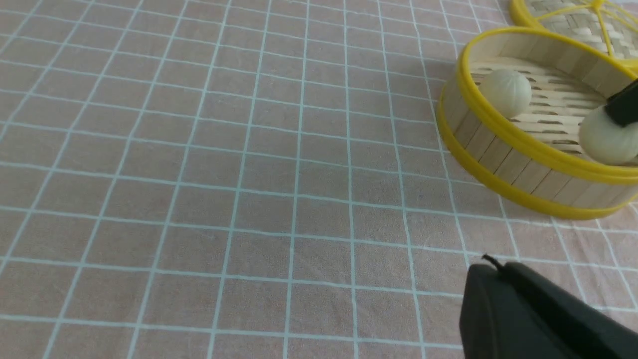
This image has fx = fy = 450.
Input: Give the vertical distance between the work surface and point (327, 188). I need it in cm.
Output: It's 0.0 centimeters up.
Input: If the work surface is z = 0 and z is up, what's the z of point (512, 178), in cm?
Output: Its height is 2.2 centimeters.
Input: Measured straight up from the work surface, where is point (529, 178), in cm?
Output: Its height is 3.1 centimeters.
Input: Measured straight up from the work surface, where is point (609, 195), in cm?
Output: It's 3.5 centimeters up.
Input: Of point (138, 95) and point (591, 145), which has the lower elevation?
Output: Point (138, 95) is lower.
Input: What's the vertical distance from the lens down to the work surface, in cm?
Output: The camera is at 30.0 centimeters.
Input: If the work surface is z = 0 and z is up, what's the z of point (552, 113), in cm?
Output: It's 2.6 centimeters up.
